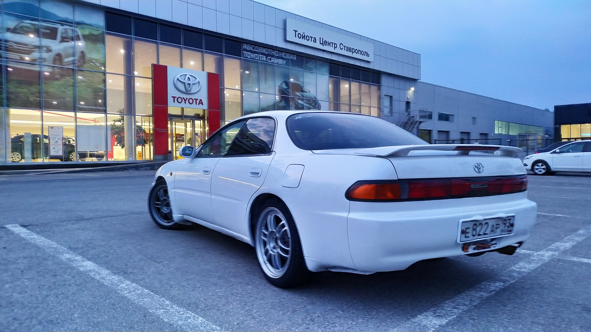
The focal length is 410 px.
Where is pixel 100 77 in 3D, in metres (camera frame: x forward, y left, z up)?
(21.45, 10.23, 4.66)

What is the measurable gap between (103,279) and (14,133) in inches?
787

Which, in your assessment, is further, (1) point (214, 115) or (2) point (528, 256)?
(1) point (214, 115)

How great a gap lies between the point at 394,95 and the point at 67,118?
90.8 feet

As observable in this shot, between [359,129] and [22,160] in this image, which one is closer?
[359,129]

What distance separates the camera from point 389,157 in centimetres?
264

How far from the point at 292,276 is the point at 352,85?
32877mm

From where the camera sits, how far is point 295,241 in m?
2.92

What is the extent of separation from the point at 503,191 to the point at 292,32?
91.3 ft

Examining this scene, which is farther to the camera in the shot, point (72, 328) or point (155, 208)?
point (155, 208)

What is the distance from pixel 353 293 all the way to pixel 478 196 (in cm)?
114

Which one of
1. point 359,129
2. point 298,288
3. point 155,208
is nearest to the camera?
point 298,288

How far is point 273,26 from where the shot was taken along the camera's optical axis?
28203 millimetres

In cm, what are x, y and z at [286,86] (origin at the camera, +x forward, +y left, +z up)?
(2958, 66, 573)

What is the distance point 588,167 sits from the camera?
1442 cm

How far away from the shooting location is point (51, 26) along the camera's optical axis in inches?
788

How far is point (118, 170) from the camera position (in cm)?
1989

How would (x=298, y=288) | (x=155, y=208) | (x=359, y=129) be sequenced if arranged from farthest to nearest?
(x=155, y=208), (x=359, y=129), (x=298, y=288)

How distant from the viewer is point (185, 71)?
24438mm

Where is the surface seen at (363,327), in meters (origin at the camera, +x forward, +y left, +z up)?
(2.44, -0.41, -0.96)

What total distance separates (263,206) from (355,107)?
32.4 metres

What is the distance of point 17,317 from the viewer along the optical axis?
2.49m

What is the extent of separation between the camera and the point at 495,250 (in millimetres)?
2969
